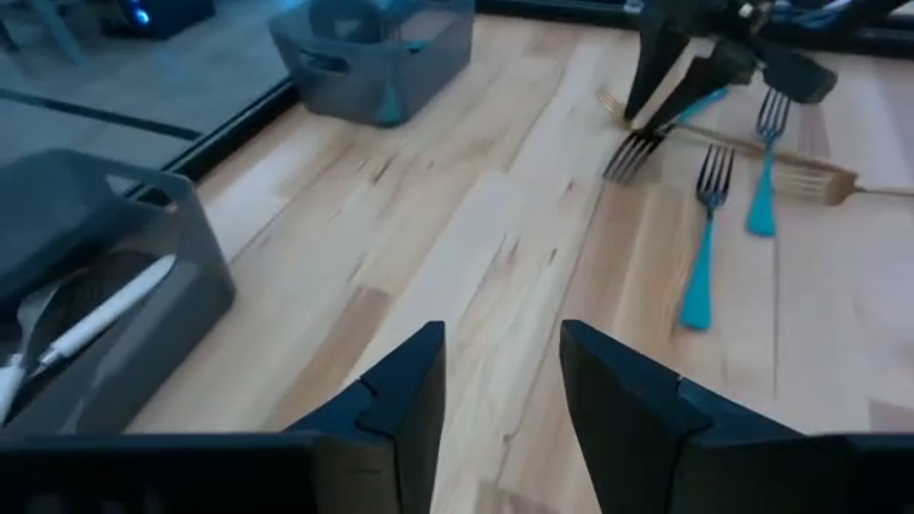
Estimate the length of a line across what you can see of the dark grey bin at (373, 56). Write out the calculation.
Actual size ≈ 18.8 cm
Edge pixels: (284, 63), (466, 63)
Size in the image = 466 − 284 = 182 px
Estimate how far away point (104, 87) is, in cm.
235.4
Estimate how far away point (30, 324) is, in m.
0.28
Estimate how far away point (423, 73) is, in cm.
43.7
